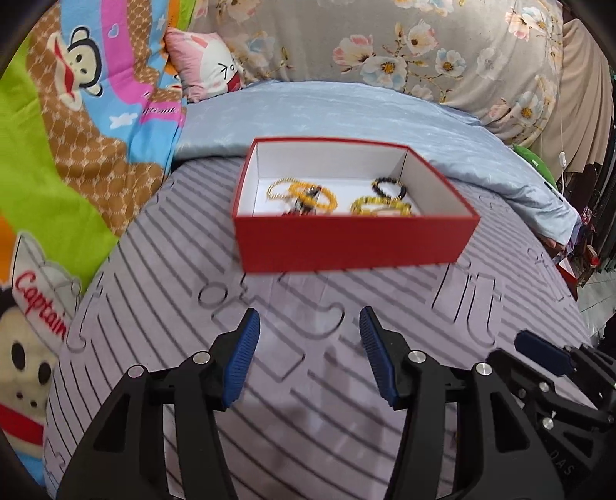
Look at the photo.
In the actual world, the spot at pixel 366,275 is how far from the spot at pixel 307,237? (Unit: cm) -> About 7.1 cm.
Give the 3D distance separating the spot at pixel 340,320 and the spot at pixel 415,301. (Unit: cm) -> They're about 7.4 cm apart.
Quick one: depth of the spot at pixel 307,237? (Unit: cm) -> Around 18.1 cm.
What's the length of the vector from the spot at pixel 482,326 to the spot at pixel 200,342? (Unit: cm) -> approx 24.9 cm
Could you estimate how far the spot at pixel 340,320 is from the camera? (Unit: cm) -> Close to 17.9 cm.
Work out how far the spot at pixel 482,326 is from the camera's viewpoint. (Unit: cm) -> It's about 17.3 cm away.
At what distance from the camera does the spot at pixel 200,342 appear? (Unit: cm) -> 15.6 cm from the camera.
camera to the spot at pixel 415,301 distance pls
(Unit: cm) -> I'd say 19.4 cm.
